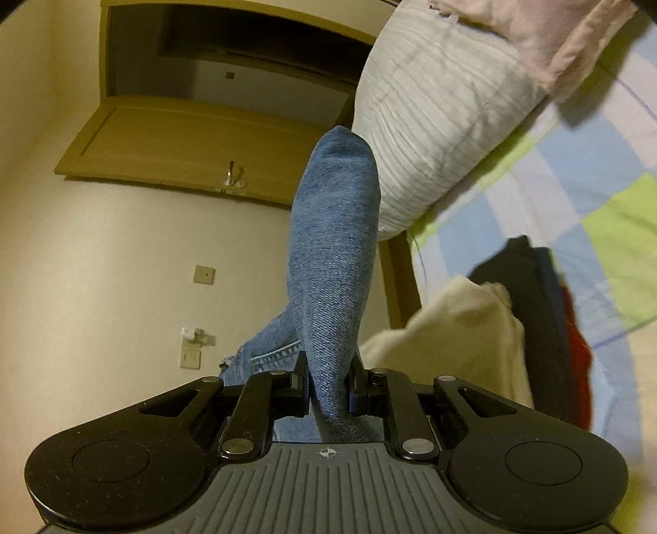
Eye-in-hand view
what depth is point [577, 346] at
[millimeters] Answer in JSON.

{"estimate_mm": 260}

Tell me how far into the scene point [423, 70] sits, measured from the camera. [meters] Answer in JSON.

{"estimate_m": 0.480}

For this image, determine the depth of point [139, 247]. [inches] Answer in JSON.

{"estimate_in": 48.6}

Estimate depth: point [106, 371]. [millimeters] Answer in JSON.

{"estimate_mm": 972}

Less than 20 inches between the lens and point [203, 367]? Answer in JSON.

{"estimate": false}

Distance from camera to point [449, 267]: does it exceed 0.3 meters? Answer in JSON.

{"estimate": true}

